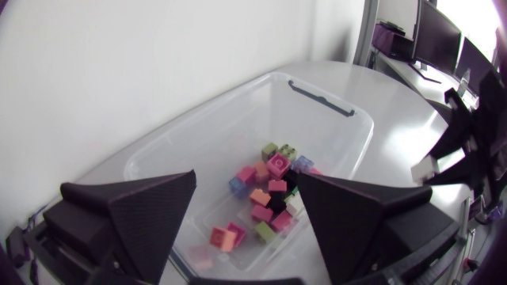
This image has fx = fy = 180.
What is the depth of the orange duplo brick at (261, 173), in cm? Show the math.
True size ≈ 3.9 cm
Edges: (259, 162), (264, 182)
Size in the image = √((264 − 259)² + (182 − 162)²) = 21 px
Depth = focal length × true size ÷ size in the image = 180 × 3.9 ÷ 21 = 33.4 cm
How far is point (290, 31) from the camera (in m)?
0.643
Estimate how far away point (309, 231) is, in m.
0.119
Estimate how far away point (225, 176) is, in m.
0.316
